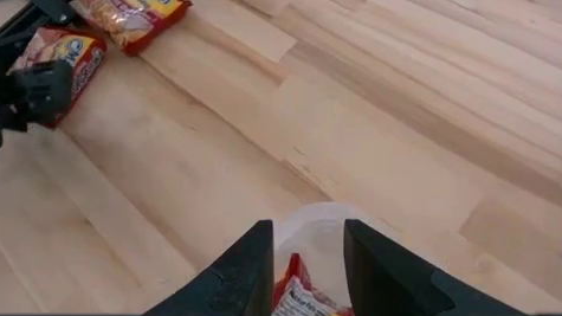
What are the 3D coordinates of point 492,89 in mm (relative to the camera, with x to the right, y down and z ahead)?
(219, -71, 399)

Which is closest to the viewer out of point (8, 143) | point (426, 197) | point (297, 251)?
point (297, 251)

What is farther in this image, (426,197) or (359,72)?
(359,72)

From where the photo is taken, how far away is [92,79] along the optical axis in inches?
20.07

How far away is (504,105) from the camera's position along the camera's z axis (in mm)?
390

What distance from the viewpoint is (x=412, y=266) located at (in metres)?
0.075

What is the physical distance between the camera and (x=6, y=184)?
46.3 cm

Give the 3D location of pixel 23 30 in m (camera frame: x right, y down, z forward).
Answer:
(-0.382, -0.189, 0.564)

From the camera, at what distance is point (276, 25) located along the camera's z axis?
19.33 inches

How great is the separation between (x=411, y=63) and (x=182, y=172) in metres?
0.281

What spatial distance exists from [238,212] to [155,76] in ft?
0.727

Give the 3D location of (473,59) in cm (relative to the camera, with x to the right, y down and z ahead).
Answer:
(20.9, -10.6, 41.8)

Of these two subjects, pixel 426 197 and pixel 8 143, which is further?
pixel 8 143

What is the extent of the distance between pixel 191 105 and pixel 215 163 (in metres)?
0.088

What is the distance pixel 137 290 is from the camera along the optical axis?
0.376m

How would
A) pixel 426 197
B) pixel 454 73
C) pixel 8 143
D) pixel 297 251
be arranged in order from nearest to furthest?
pixel 297 251
pixel 426 197
pixel 454 73
pixel 8 143

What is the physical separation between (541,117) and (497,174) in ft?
0.253

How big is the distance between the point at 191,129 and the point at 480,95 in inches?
12.47

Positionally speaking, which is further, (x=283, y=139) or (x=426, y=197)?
(x=283, y=139)

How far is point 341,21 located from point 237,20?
0.446ft

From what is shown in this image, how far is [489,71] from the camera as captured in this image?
40.9 centimetres

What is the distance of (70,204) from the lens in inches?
17.07

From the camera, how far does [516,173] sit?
35.9cm
